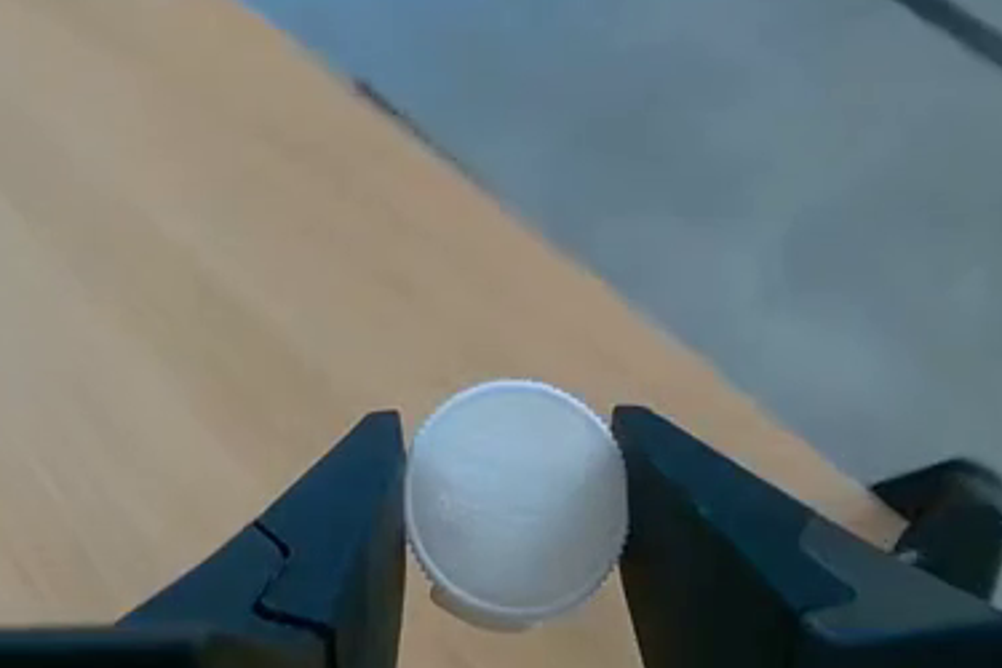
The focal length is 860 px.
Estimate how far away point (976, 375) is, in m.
1.118
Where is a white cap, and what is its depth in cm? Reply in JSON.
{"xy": [517, 479], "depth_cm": 9.4}
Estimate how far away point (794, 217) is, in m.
1.180
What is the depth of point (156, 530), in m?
0.181
